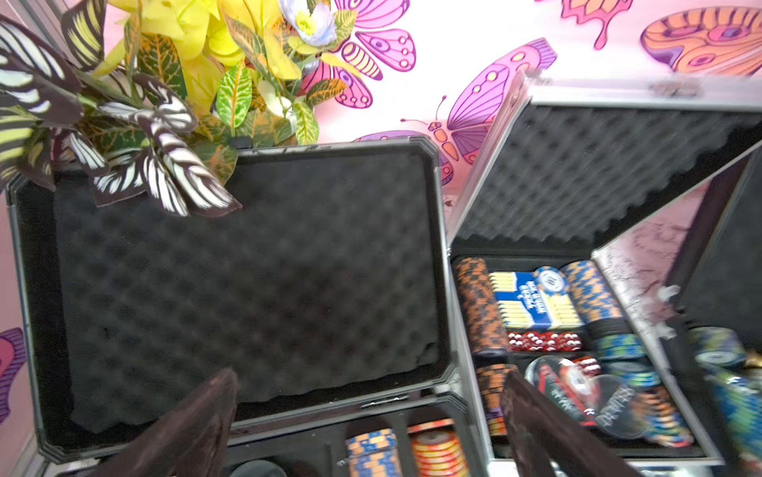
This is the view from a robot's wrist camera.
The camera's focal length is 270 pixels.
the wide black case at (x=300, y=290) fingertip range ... 153mm
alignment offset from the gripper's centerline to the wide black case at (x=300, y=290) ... left 60mm and down 60mm
